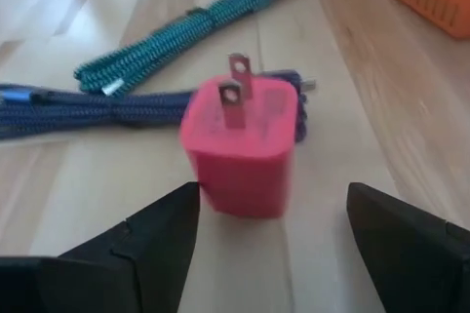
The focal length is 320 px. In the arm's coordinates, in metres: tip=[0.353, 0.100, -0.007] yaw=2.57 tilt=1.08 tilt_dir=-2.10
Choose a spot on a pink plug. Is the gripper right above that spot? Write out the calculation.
Pink plug: pixel (238, 127)
Spot straight below the gripper: (275, 193)
Gap right in the picture ~ -0.011 m
Gap up in the picture ~ 0.006 m
Picture right, in the arm's axes = (cos(yaw), sin(yaw)) = (cos(2.57), sin(2.57)) = (-0.841, 0.541)
Picture up, in the arm's axes = (-sin(yaw), cos(yaw)) = (-0.541, -0.841)
Move = gap right * picture right + gap up * picture up = -0.011 * (-0.841, 0.541) + 0.006 * (-0.541, -0.841) = (0.006, -0.011) m
New position = tip + move = (0.353, 0.100) + (0.006, -0.011) = (0.359, 0.089) m
Distance to move = sqrt(0.006**2 + (-0.011)**2) = 0.013 m
Lined up (within 0.02 m)? 0.013 < 0.02, so yes
